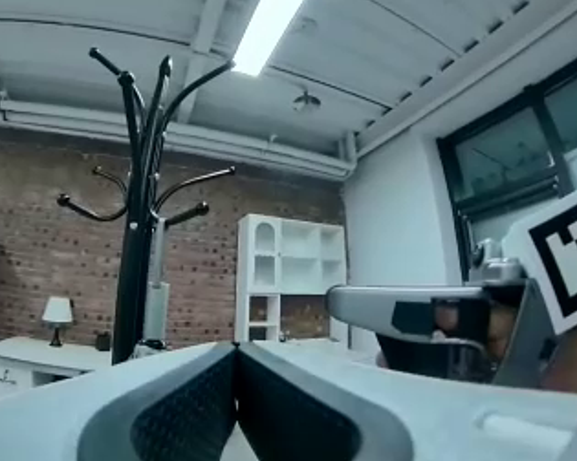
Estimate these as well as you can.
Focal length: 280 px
Question: I need to know which of the surface at [21, 44] and the surface at [6, 83] is farther from the camera. Reply in plain English.
Answer: Of the surface at [21, 44] and the surface at [6, 83], the camera is farther from the surface at [6, 83].

Question: I want to know how far the surface at [319, 169] is from the camera. In m, please. Reply in plain English.
Answer: The surface at [319, 169] is at a depth of 2.84m.

Question: For the surface at [306, 339] and the surface at [30, 359], whose distance to the camera is larger? Reply in plain English.
Answer: Between the surface at [306, 339] and the surface at [30, 359], the object deeper in the scene is the surface at [306, 339].

Question: distance from the surface at [251, 187] to the surface at [306, 339] (m)? Reply in plain English.
Answer: The distance separating the surface at [251, 187] and the surface at [306, 339] is roughly 1.57m.

Question: How far does the camera sit from the surface at [251, 187] (m)? Reply in plain English.
Answer: The distance from the camera to the surface at [251, 187] comes out to 2.69m.

Question: what depth is the surface at [389, 119] at
In m, please. Reply in plain English.
Answer: Seen from the camera, the surface at [389, 119] lies at a depth of 2.53m.

